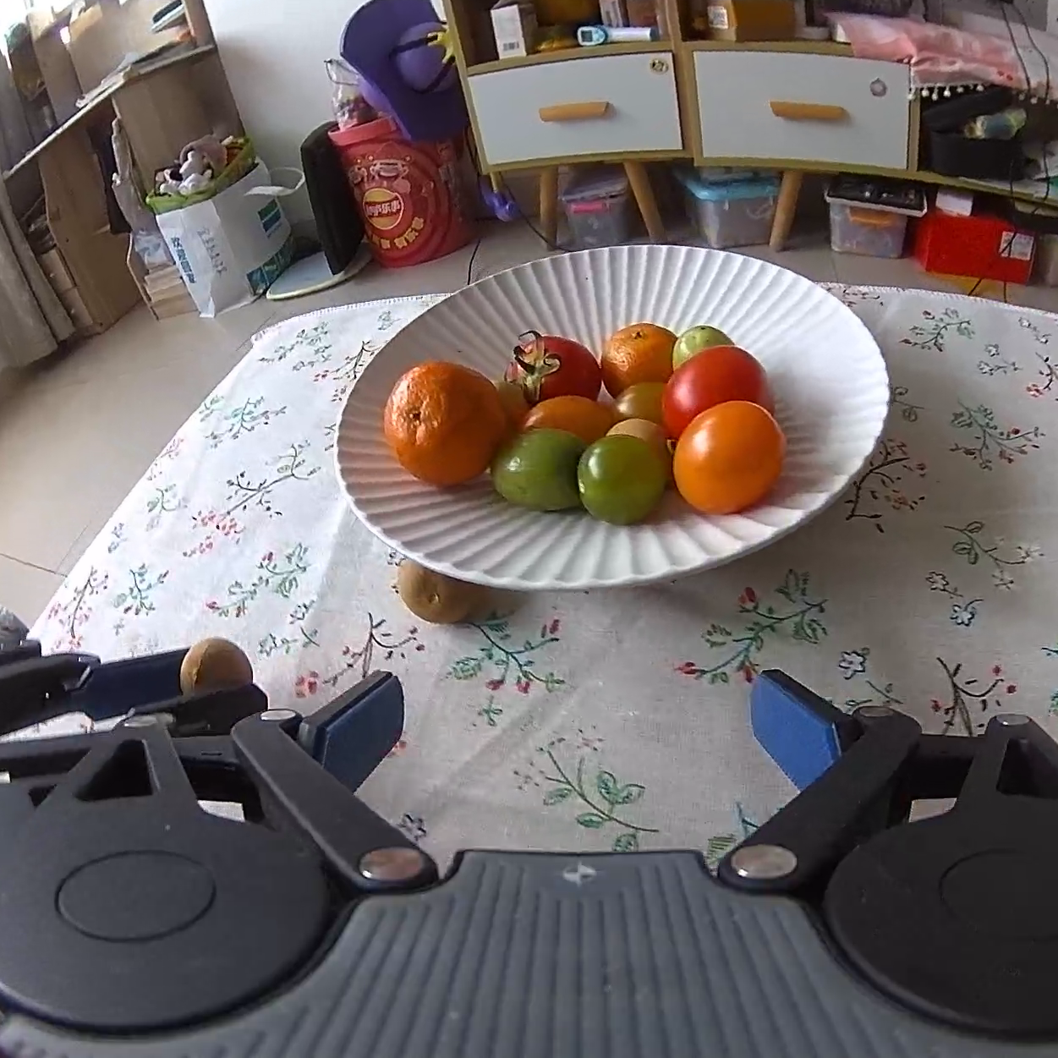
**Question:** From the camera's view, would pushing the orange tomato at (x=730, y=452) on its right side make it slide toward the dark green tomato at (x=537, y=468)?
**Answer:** yes

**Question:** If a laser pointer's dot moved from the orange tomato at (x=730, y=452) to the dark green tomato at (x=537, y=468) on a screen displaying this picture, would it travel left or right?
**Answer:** left

